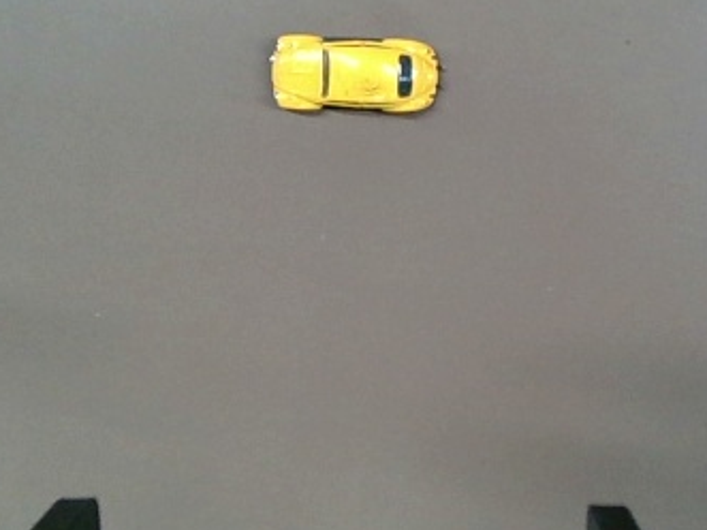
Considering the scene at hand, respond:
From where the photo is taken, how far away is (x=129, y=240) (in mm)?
585

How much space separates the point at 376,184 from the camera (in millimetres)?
559

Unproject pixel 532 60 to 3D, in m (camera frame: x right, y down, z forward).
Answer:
(0.118, -0.134, 0.530)

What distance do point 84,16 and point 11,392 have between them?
27.5cm

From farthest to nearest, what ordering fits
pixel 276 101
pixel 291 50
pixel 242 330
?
pixel 242 330 → pixel 276 101 → pixel 291 50

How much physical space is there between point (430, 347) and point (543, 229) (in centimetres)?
11.3

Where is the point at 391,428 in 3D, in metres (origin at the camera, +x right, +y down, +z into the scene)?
(0.028, 0.116, 0.594)

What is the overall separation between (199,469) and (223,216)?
187mm

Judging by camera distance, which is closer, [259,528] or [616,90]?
[616,90]

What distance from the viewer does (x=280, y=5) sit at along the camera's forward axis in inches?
21.27

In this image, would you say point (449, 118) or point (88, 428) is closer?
point (449, 118)

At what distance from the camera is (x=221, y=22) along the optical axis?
1.794ft

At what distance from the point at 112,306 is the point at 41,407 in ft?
0.312

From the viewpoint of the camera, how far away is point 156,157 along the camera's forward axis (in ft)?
1.873

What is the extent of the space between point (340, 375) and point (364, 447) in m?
0.057

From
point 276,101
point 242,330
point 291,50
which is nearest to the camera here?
point 291,50

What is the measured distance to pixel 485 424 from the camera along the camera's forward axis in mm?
586

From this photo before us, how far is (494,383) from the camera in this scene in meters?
0.579

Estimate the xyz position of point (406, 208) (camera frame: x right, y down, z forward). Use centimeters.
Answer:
(3.7, -3.9, 56.0)

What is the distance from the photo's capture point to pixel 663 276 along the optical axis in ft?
1.804

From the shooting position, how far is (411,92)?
51.7 centimetres

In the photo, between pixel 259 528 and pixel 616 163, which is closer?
pixel 616 163

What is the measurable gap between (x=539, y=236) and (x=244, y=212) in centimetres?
20.2
